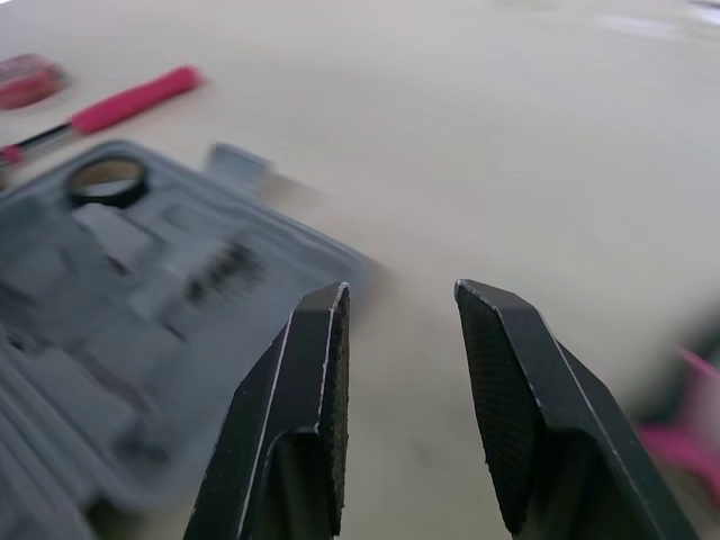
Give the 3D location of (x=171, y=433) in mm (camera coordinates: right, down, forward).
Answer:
(-64, 56, 150)

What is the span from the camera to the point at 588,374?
0.208 ft

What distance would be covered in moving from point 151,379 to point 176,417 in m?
0.022

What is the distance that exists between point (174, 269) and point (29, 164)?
0.176 m

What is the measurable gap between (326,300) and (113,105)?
0.328 m

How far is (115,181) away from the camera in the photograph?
0.262 m

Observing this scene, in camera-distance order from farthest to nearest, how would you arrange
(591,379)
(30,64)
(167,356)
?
(30,64) > (167,356) > (591,379)

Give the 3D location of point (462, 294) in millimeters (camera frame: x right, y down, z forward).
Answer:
(22, 5, 94)

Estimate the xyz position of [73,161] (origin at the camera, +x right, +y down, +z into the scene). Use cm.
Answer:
(-16.7, -6.3, 25.7)

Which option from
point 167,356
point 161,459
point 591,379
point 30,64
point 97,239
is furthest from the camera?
point 30,64

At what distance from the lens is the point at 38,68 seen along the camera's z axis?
37.9 cm

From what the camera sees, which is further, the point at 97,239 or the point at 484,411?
the point at 97,239

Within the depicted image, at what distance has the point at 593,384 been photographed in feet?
0.204

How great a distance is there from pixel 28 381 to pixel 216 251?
0.091 meters

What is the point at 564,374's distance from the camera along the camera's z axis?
0.206ft

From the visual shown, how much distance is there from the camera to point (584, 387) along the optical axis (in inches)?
2.42

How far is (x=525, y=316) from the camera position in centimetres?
7.3

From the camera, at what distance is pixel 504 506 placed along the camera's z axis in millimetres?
69

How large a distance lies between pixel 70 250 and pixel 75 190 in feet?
0.135

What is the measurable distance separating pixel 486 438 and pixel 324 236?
0.151 meters

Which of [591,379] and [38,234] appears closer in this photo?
[591,379]

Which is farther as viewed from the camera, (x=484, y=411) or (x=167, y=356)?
(x=167, y=356)

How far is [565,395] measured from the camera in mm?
60
